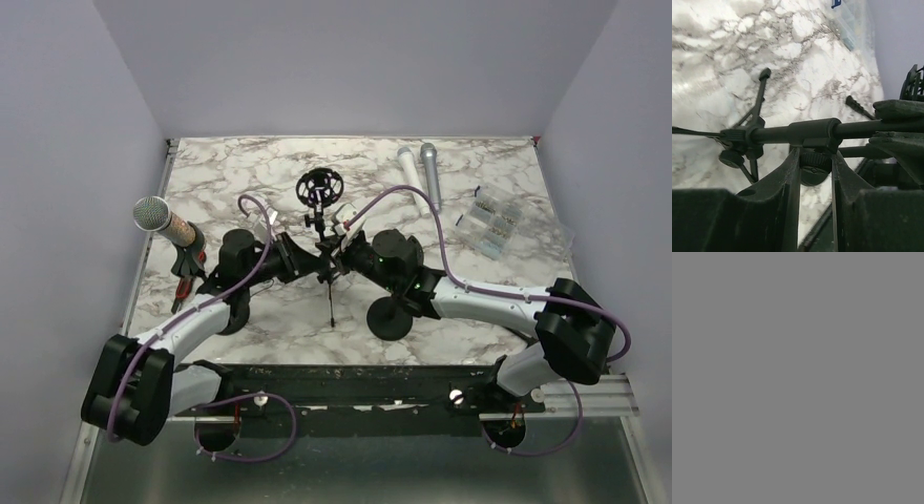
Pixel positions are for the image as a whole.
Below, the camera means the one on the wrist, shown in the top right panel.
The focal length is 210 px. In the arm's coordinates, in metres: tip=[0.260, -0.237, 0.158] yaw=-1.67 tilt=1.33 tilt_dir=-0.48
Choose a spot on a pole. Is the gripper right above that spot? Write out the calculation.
Pole: at (815, 130)
Where the gripper would land: (817, 154)
Offset right in the image ≈ -0.015 m
Offset up in the image ≈ 0.014 m
Image right, in the arm's axes = (cos(yaw), sin(yaw)) = (cos(-1.67), sin(-1.67)) = (-0.099, -0.995)
Image up, in the arm's axes = (-sin(yaw), cos(yaw)) = (0.995, -0.099)
Move = offset right × image right + offset up × image up = -0.015 × (-0.099, -0.995) + 0.014 × (0.995, -0.099) = (0.015, 0.014) m
New position = tip + move = (0.260, -0.237) + (0.015, 0.014) = (0.275, -0.223) m
Distance to move = √(0.015² + 0.014²) = 0.021 m
Lined up (within 0.02 m)? 0.021 ≥ 0.02, so no
